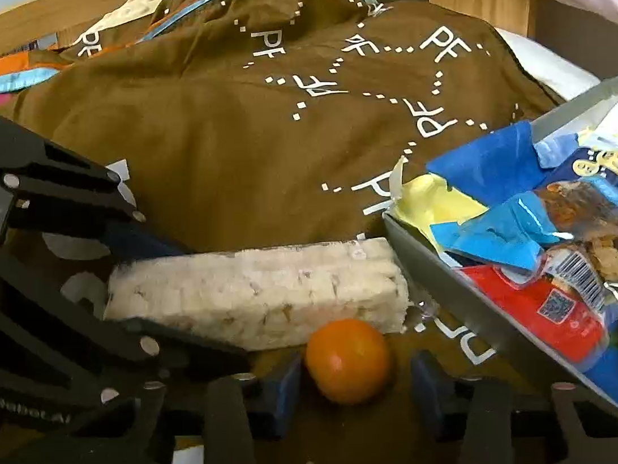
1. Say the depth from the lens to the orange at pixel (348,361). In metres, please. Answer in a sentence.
In this image, the depth of the orange at pixel (348,361) is roughly 0.147 metres.
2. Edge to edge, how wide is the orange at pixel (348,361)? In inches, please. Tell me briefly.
The orange at pixel (348,361) measures 1.2 inches across.
